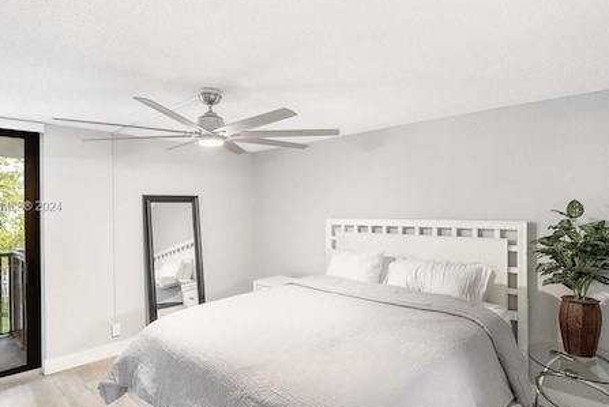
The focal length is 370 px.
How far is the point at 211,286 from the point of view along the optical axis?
4.80 metres

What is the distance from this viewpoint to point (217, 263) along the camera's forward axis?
4.88 metres

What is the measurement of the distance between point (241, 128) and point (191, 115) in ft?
3.36

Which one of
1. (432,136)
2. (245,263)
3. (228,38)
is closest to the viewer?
(228,38)

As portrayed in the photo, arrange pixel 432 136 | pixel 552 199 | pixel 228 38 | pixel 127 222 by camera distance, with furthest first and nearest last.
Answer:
pixel 127 222, pixel 432 136, pixel 552 199, pixel 228 38

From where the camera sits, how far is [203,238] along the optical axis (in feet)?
15.6

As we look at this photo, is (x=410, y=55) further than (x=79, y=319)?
No

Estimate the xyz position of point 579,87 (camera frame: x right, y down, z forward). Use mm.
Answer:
(1921, -807, 2515)

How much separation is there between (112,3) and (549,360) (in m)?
3.10

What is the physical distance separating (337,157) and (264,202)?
1366 millimetres

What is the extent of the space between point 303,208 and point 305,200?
0.36 feet

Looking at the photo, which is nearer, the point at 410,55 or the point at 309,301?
the point at 410,55

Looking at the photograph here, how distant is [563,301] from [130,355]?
2.92 metres

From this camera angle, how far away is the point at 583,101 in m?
2.63

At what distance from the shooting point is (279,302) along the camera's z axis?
116 inches

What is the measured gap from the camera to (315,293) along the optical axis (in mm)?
3201

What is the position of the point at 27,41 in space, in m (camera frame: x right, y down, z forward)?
(-1.32, -0.78, 1.88)

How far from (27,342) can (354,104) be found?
3.70 meters

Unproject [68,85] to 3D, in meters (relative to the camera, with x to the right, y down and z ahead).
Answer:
(-1.51, -0.76, 2.51)

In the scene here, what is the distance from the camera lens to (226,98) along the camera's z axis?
2.77m

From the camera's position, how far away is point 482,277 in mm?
2899

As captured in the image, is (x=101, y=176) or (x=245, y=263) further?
(x=245, y=263)

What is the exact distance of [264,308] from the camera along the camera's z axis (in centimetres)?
283
